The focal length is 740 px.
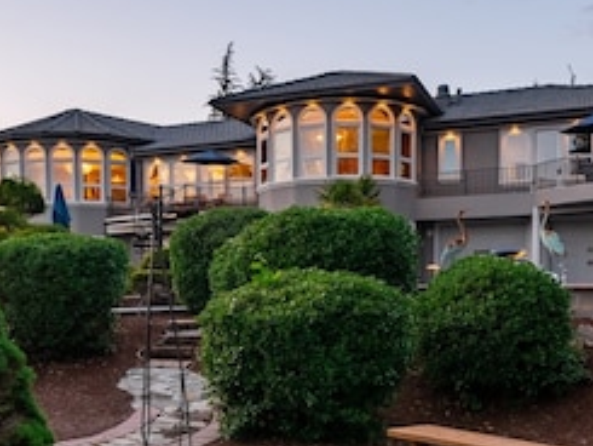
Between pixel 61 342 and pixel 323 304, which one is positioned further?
pixel 61 342

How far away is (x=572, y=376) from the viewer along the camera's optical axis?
27.1ft

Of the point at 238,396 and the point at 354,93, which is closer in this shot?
the point at 238,396

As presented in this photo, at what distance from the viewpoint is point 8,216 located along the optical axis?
1642 cm

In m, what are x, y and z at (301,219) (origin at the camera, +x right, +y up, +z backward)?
(0.04, 0.02, -10.14)

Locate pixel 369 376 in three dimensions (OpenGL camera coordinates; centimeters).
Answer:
(68, -148, -698)

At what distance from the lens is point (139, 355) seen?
11487 mm

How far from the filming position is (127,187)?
2809cm

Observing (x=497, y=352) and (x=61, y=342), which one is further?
(x=61, y=342)

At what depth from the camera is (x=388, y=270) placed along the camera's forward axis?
33.0 ft

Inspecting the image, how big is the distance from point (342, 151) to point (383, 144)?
1.34 m

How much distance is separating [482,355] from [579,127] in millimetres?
14509

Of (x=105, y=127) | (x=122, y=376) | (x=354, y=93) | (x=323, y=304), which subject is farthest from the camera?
(x=105, y=127)

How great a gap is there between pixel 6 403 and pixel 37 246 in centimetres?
644

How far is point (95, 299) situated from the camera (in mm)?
10926

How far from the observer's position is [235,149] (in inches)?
1036

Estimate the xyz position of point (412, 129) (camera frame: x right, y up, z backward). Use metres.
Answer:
(3.46, 2.74, -23.21)

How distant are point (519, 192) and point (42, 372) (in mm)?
16198

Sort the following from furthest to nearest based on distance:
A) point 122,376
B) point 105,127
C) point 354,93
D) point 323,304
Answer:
1. point 105,127
2. point 354,93
3. point 122,376
4. point 323,304

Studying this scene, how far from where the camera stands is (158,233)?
639 centimetres

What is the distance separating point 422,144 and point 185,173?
8831 millimetres

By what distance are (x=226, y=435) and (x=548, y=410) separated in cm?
348

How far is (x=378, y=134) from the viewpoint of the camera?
882 inches
